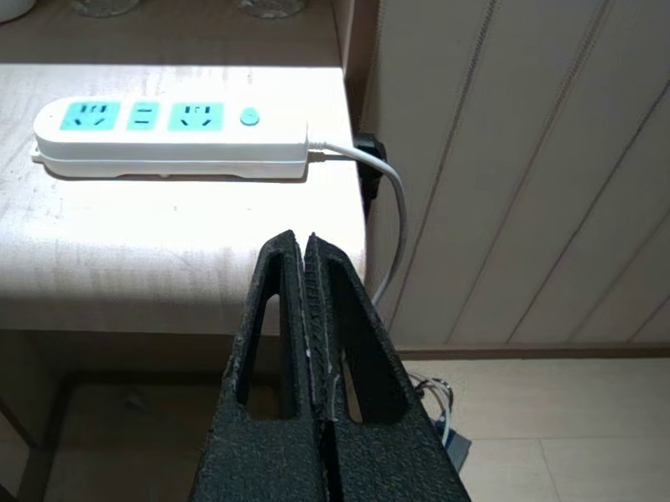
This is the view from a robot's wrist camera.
width check, the power strip at (x=108, y=138) vs 6 cm: is it wider nope
What's the biggest dimension of the power strip at (x=108, y=138)? [cm] 15.8 cm
